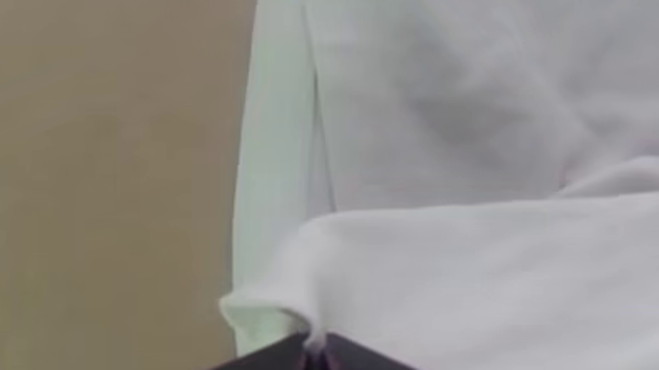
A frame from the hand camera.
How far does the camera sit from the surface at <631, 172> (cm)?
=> 21.8 cm.
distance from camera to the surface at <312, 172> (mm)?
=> 221 mm.
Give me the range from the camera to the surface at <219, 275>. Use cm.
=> 20.8 cm.
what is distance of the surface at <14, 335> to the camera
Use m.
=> 0.198 m.
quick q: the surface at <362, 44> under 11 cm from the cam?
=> No.
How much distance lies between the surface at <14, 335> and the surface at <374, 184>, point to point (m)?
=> 0.155 m.
